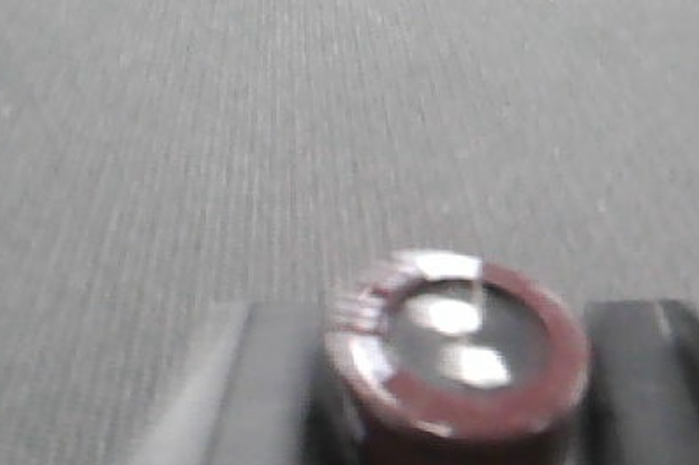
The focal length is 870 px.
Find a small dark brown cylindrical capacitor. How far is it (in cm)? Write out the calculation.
Location: (460, 363)
Edges: (335, 413), (573, 413)
Size in the image = 573 - 335 = 238 px
Real size: about 2.5 cm
Depth = focal length * real size / size in the image = 870 * 2.5 / 238 = 9.1 cm
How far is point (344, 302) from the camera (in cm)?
9.7
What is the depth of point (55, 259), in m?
0.19
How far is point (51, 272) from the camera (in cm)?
18.3
